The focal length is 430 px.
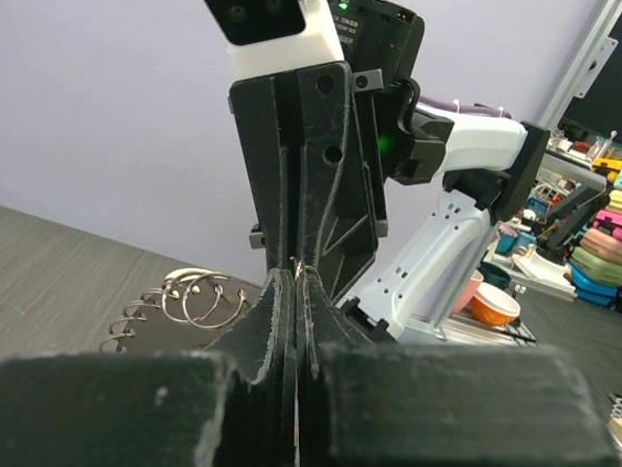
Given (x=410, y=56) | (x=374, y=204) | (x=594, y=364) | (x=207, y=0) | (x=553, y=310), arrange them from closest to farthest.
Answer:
(x=207, y=0) < (x=374, y=204) < (x=410, y=56) < (x=594, y=364) < (x=553, y=310)

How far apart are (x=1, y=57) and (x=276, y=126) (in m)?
0.713

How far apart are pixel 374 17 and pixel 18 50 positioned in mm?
672

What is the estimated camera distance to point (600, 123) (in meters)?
0.898

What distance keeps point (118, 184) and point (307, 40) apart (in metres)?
0.655

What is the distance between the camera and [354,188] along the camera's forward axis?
0.709 feet

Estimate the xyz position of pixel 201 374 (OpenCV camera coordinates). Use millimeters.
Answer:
(-8, 11, 33)

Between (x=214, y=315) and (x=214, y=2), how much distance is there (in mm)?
498

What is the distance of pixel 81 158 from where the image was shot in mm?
742

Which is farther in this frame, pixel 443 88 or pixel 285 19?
pixel 443 88

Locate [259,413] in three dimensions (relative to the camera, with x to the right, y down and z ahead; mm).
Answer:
(-6, 20, 49)

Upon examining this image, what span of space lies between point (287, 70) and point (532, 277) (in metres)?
1.320

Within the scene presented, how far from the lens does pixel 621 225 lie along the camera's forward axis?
3303mm

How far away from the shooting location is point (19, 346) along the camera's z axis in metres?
0.490

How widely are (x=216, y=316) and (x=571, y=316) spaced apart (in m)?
3.177

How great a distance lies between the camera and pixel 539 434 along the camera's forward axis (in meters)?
0.031

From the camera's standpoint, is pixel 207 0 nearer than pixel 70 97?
Yes

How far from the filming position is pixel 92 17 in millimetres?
656

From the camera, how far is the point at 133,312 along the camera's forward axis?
1.924 feet

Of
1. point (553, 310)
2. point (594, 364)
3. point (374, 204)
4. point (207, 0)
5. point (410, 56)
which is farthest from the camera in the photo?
point (553, 310)

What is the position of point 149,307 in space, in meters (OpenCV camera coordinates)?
(-0.224, 0.102, 0.597)

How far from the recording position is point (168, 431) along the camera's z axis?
30 millimetres

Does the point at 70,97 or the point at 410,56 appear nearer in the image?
the point at 410,56
